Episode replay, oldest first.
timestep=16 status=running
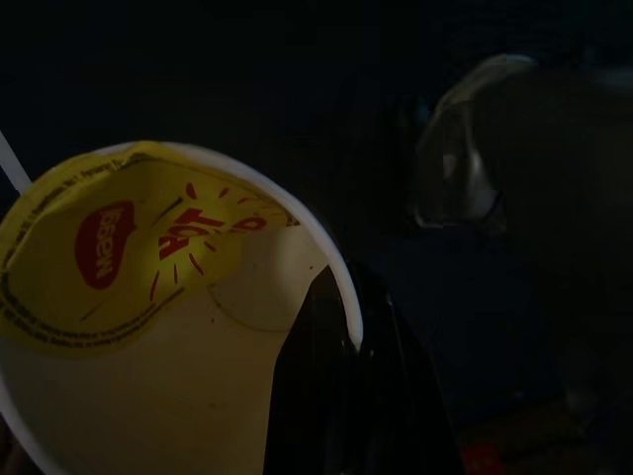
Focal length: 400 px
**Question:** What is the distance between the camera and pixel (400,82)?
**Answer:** ~0.535 m

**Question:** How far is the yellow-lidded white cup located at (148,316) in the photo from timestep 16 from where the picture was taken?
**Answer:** ~0.112 m

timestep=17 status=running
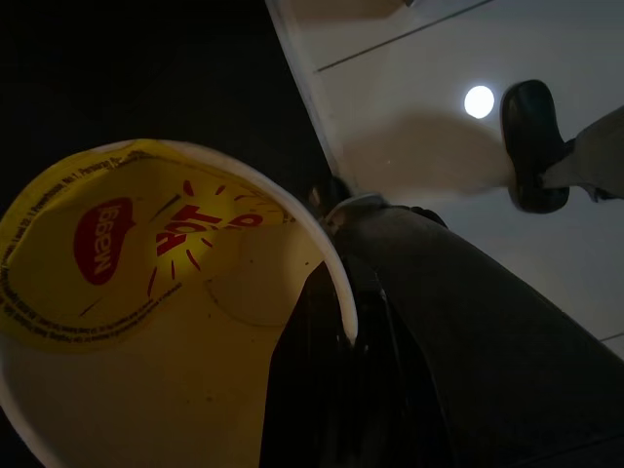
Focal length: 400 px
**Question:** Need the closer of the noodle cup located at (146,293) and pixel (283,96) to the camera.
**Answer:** the noodle cup located at (146,293)

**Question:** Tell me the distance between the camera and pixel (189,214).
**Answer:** ~0.121 m

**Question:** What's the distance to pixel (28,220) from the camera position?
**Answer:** ~0.073 m

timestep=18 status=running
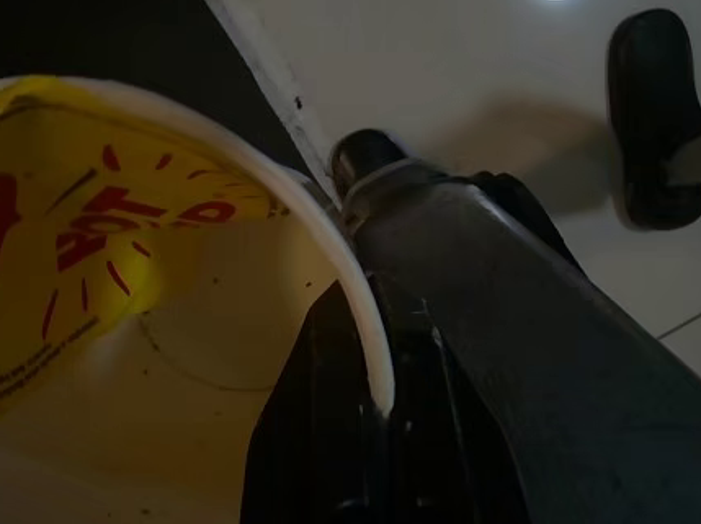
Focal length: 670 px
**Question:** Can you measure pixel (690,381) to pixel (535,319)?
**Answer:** ~0.033 m

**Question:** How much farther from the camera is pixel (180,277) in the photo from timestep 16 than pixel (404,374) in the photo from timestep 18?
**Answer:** 0.038 m

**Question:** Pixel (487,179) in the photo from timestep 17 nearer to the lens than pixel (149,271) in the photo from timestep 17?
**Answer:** no

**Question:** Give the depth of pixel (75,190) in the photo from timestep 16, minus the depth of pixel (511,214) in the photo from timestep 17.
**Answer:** -0.554 m

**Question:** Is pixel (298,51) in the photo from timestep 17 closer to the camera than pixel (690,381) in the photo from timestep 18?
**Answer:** no

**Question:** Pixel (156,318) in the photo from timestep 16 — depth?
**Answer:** ~0.116 m

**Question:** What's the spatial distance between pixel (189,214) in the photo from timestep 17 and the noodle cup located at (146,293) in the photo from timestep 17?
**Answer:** ~0.027 m

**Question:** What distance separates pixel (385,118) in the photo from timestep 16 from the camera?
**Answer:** ~0.548 m

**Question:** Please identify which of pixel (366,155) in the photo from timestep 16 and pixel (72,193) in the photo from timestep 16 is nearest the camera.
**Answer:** pixel (72,193) in the photo from timestep 16

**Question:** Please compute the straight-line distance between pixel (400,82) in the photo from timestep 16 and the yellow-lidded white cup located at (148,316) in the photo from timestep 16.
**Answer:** ~0.504 m

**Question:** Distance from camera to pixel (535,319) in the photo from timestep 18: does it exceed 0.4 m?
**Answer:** no

